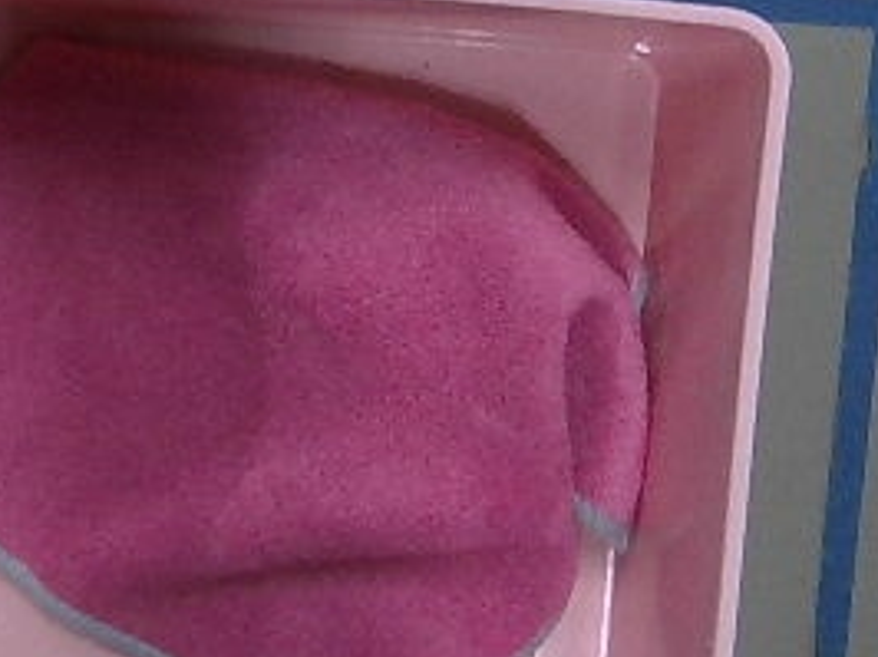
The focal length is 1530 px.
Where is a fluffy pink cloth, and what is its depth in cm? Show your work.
Location: (278, 371)
Edge pixels: (91, 632), (442, 101)
Span in pixels = √((442 − 91)² + (632 − 101)²) = 637 px
True span ≈ 19.3 cm
Depth = focal length × true span / span in pixels = 1530 × 19.3 / 637 = 46.4 cm
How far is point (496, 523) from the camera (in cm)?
43.7
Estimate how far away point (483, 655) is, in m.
0.451
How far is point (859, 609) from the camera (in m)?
0.450
